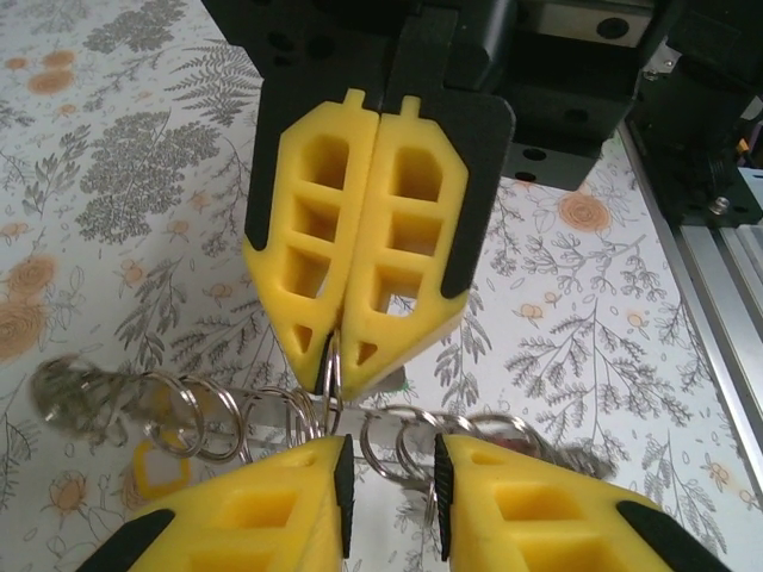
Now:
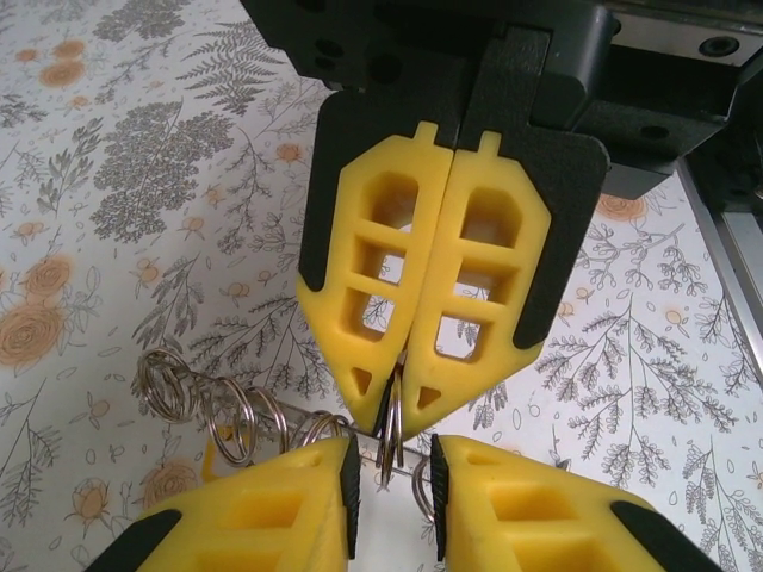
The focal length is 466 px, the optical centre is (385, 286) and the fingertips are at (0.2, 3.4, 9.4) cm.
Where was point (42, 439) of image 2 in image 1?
[20, 432]
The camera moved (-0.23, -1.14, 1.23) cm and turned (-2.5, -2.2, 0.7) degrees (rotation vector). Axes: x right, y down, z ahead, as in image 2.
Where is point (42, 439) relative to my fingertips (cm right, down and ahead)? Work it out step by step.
In image 1: (20, 432)
Lens distortion: small
Corrected for the turn = (20, 432) rotated by (2.5, 2.2, -0.7) degrees = (54, 410)
Disparity in y = 410 - 439 = -29 px
Pixels from centre = 410 - 286 = 124 px
Depth = (focal length * move down - pixels from centre * move ahead) / disparity = (466 * (-1.14) - 124 * 1.23) / (-29) = (-531.24 - 152.52) / (-29) = -683.76 / (-29) = 23.6 cm
Right of the camera ~ -17.6 cm
Down from the camera ~ 7.8 cm
From the fingertips = (right, down, depth) - fingertips = (-17.6, 7.8, 23.6) - (0.2, 3.4, 9.4) = (-17.8, 4.4, 14.2) cm
Between the fingers? no
